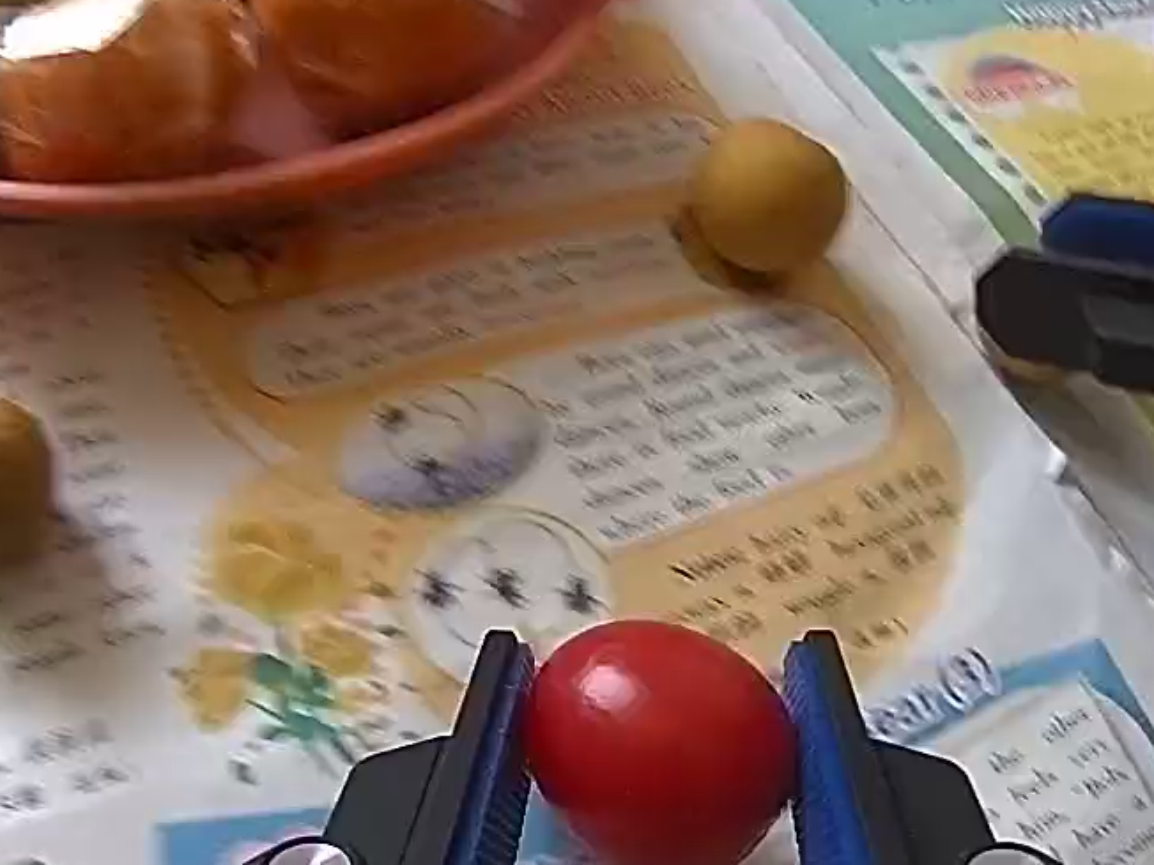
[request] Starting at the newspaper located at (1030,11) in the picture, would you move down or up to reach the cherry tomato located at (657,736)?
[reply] down
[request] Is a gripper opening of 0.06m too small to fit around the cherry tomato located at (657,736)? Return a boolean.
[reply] false
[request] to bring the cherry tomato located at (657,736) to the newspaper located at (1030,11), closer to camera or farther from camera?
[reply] farther
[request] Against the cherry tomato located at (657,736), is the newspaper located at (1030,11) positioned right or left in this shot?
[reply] right
